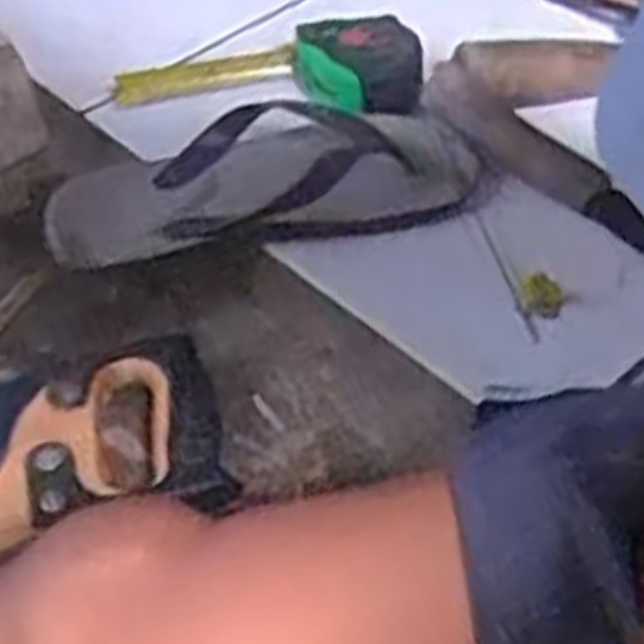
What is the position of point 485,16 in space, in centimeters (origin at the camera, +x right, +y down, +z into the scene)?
(11.9, -22.2, 89.7)

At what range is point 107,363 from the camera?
70.4 centimetres

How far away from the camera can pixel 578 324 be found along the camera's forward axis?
26.92 inches

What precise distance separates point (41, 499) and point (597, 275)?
0.32 meters

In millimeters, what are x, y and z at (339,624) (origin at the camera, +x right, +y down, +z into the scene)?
(6, 107, 454)

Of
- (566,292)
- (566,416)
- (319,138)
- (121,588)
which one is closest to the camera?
(121,588)

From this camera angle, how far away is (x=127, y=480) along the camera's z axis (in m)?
0.72

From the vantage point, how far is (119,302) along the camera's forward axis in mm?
716

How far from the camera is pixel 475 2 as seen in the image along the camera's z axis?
904mm

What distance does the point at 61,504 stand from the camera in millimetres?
639

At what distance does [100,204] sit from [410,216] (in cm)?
18.3

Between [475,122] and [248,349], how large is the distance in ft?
0.66

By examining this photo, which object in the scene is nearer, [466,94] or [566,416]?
[566,416]

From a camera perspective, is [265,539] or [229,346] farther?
[229,346]

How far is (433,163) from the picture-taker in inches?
29.75

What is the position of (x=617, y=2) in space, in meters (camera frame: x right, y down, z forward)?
(0.211, -0.228, 0.883)

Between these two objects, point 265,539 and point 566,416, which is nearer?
point 265,539

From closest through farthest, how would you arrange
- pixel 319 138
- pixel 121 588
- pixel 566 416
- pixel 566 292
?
1. pixel 121 588
2. pixel 566 416
3. pixel 566 292
4. pixel 319 138

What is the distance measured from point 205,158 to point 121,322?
0.406 ft

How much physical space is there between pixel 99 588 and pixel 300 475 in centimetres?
24.4

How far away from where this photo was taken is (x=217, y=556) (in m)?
0.45

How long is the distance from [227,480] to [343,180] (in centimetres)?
18.5

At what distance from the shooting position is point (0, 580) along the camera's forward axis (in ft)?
1.57
